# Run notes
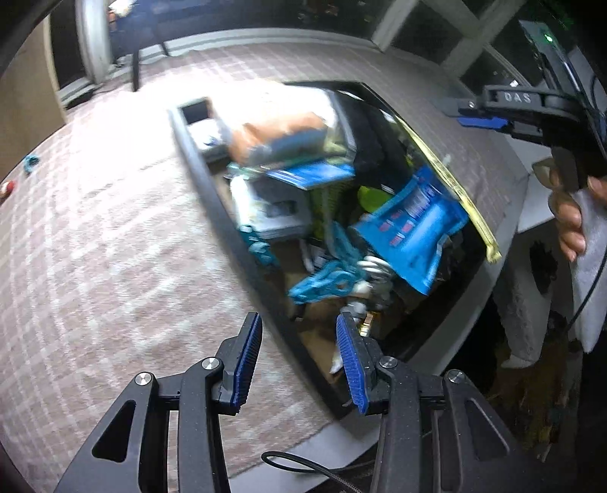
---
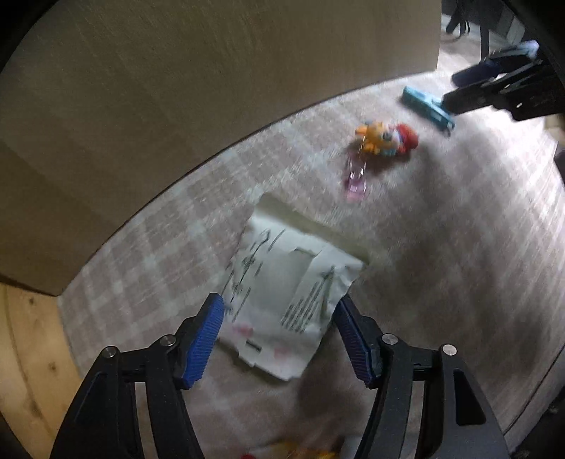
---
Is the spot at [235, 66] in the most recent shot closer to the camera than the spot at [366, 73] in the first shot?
Yep.
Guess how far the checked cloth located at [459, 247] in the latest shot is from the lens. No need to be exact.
11 centimeters.
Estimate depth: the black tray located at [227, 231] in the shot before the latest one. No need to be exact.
17 centimeters.
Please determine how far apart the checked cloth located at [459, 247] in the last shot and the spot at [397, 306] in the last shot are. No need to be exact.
6 centimeters.
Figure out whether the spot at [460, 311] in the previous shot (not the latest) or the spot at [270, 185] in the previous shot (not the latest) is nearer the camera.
The spot at [270, 185] in the previous shot (not the latest).
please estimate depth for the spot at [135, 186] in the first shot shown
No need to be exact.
19 centimeters.
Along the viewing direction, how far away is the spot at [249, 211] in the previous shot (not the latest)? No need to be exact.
19 centimeters.
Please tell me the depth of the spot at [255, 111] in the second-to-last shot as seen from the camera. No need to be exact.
17 centimeters.
